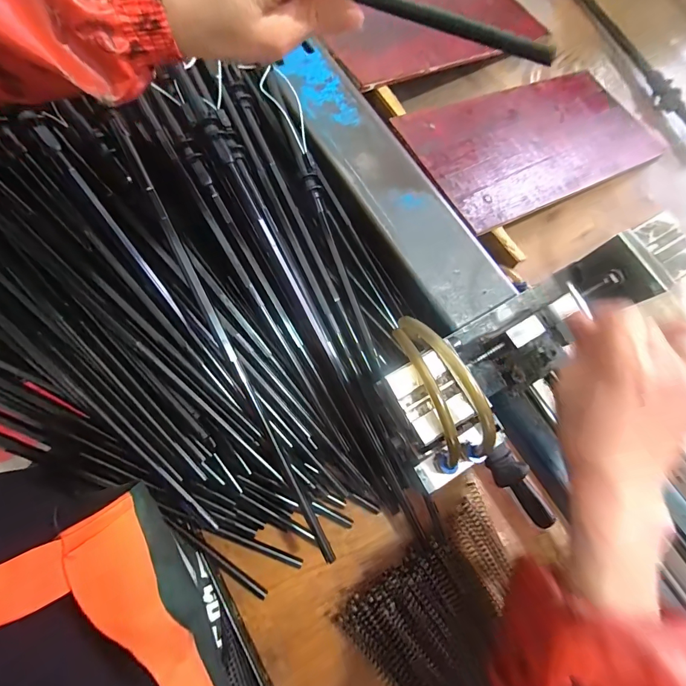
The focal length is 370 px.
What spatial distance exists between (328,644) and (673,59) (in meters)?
0.965

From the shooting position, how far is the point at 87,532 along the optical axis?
204 millimetres

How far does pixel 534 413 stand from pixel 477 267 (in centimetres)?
14.4

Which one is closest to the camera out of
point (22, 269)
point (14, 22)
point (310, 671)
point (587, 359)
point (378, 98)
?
point (14, 22)

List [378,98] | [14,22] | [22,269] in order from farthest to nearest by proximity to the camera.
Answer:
[378,98] → [22,269] → [14,22]

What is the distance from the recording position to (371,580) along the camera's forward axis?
0.373 meters

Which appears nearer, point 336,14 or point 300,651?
point 336,14

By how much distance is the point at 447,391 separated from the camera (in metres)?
0.258

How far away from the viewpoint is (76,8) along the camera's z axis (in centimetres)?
17.3

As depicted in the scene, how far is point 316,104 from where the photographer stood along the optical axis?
40.6 cm

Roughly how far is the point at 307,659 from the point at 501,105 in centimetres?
65.1

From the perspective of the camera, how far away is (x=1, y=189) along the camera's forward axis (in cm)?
29.5

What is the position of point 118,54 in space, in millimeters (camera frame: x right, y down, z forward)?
(-122, -158, 192)

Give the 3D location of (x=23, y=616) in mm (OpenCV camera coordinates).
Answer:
(-140, 119, 168)

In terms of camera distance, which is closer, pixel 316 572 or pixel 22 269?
pixel 22 269

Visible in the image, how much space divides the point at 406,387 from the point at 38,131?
1.167 ft

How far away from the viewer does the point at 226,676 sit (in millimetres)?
347

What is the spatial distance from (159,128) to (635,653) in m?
0.487

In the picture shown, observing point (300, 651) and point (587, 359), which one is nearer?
point (587, 359)

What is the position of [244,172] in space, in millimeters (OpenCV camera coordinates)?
(-96, -169, 354)

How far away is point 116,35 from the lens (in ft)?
0.615

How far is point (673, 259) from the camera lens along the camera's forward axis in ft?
0.955

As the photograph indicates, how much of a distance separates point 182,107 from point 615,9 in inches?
31.94
